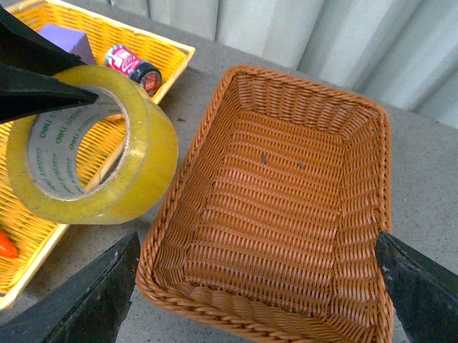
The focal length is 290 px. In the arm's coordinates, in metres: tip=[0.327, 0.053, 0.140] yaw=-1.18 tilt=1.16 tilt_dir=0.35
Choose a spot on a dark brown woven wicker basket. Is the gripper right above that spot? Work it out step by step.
Dark brown woven wicker basket: pixel (258, 251)
Going straight down, the gripper lands at: (216, 320)
Error right in the picture ≈ 0.048 m
Error up in the picture ≈ 0.080 m
Picture right, in the arm's axes = (cos(yaw), sin(yaw)) = (cos(-1.18), sin(-1.18)) = (0.381, -0.925)
Picture up, in the arm's axes = (-sin(yaw), cos(yaw)) = (0.925, 0.381)
Move = error right × picture right + error up × picture up = 0.048 × (0.381, -0.925) + 0.080 × (0.925, 0.381) = (0.092, -0.014) m
Target = tip + move = (0.327, 0.053) + (0.092, -0.014) = (0.419, 0.039) m
Length of the move = √(0.092² + (-0.014)²) = 0.093 m
Lined up (within 0.02 m)? 0.093 ≥ 0.02, so no
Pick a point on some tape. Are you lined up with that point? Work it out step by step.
Tape: pixel (44, 143)
Going straight down, the gripper lands at: (216, 320)
Error right in the picture ≈ -0.136 m
Error up in the picture ≈ 0.097 m
Picture right, in the arm's axes = (cos(yaw), sin(yaw)) = (cos(-1.18), sin(-1.18)) = (0.381, -0.925)
Picture up, in the arm's axes = (-sin(yaw), cos(yaw)) = (0.925, 0.381)
Move = error right × picture right + error up × picture up = -0.136 × (0.381, -0.925) + 0.097 × (0.925, 0.381) = (0.038, 0.163) m
Target = tip + move = (0.327, 0.053) + (0.038, 0.163) = (0.365, 0.216) m
Length of the move = √(0.038² + 0.163²) = 0.167 m
Lined up (within 0.02 m)? 0.167 ≥ 0.02, so no
